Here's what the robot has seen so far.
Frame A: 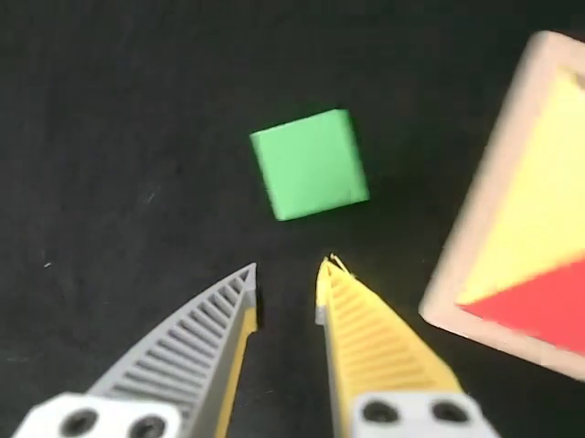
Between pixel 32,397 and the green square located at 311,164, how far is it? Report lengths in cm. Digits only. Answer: 16.3
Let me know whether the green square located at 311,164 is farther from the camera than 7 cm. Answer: Yes.
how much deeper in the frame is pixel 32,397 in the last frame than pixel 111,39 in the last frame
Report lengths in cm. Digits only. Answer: 3.1
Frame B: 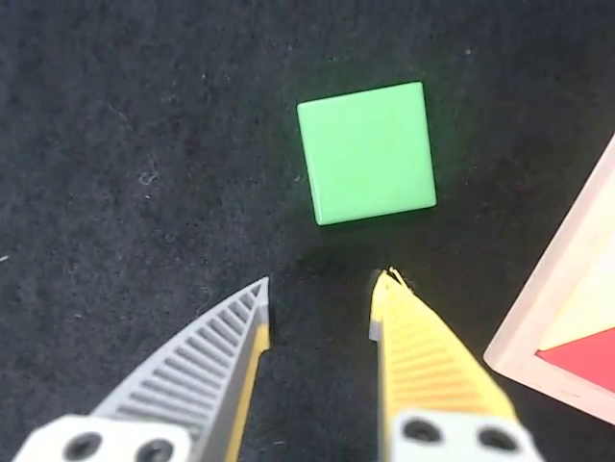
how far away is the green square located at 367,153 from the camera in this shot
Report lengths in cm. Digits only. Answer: 12.3
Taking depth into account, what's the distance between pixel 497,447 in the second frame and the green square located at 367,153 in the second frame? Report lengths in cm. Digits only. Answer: 7.8
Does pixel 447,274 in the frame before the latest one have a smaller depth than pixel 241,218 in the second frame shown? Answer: No.
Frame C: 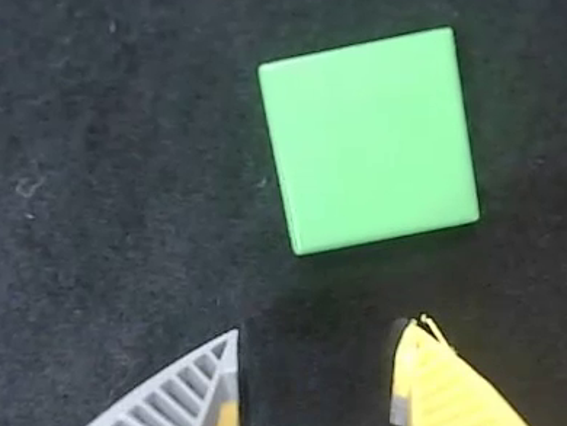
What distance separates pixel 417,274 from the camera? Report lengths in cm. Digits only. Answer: 13.4
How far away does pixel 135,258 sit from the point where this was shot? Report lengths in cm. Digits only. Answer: 13.3
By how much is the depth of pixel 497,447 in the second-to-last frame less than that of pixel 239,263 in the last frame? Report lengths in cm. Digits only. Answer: 6.2
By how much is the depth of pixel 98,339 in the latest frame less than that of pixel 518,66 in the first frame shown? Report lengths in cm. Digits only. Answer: 2.2
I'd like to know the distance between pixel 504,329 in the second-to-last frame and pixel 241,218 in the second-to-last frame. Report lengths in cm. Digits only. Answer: 9.2
